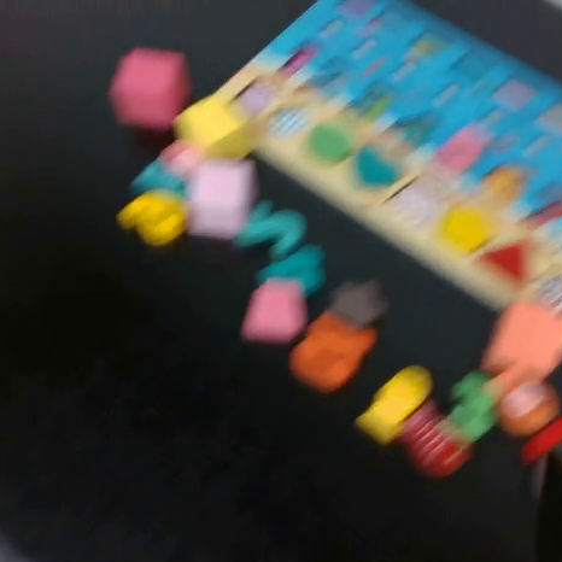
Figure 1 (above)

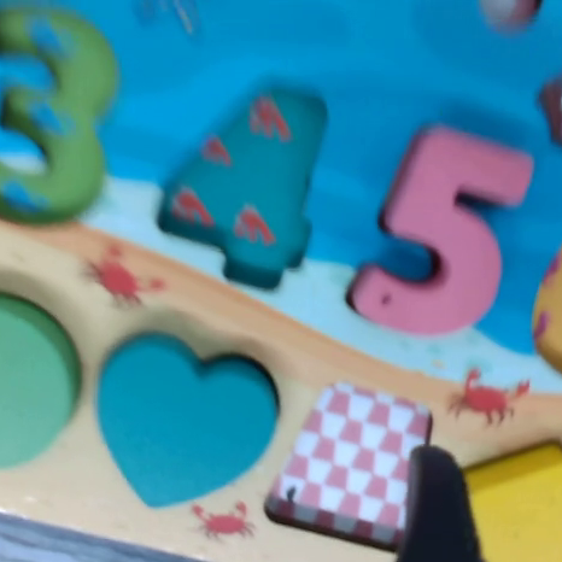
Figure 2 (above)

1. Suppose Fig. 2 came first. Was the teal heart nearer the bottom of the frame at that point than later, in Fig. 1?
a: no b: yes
b
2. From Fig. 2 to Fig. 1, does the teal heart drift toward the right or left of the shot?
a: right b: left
a
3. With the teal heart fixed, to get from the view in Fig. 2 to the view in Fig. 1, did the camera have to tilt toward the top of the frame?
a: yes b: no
b
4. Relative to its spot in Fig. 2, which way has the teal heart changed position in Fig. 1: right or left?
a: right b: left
a
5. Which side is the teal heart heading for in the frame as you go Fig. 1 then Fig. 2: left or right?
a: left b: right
a
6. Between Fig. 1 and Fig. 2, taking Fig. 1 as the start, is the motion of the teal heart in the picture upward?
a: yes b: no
b
